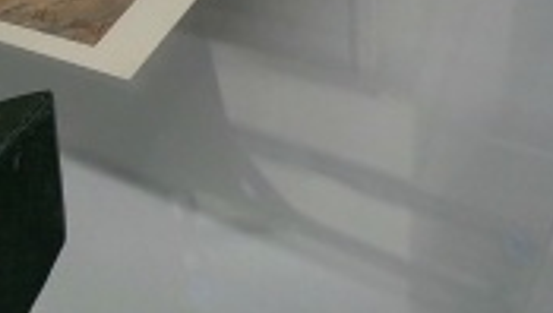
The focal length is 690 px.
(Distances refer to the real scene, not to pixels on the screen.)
The distance from the spot at (336, 77) to the spot at (415, 257) is 0.048m.
In camera coordinates, the spot at (276, 102) has a depth of 0.171m.
The range offset of the spot at (80, 213) beyond the spot at (415, 257) is 0.035m.
